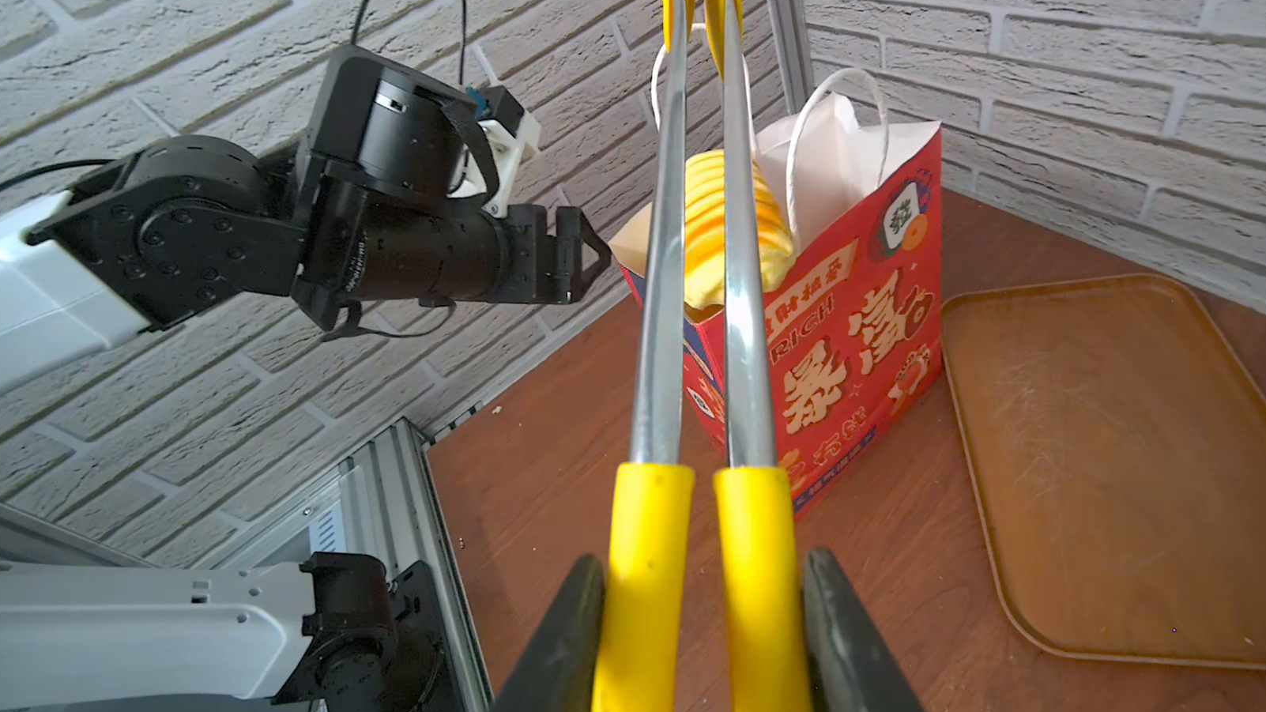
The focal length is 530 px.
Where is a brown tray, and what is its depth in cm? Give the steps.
Location: (1173, 546)
Endpoints: (1129, 276), (1220, 665)
Apparent span = √((1220 − 1129)² + (665 − 276)²) = 400 px
True span ≈ 31.0 cm
Distance = focal length × true span ÷ apparent span = 530 × 31.0 ÷ 400 = 41.1 cm
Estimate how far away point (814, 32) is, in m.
0.782
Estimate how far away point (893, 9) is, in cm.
65.0
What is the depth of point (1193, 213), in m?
0.498
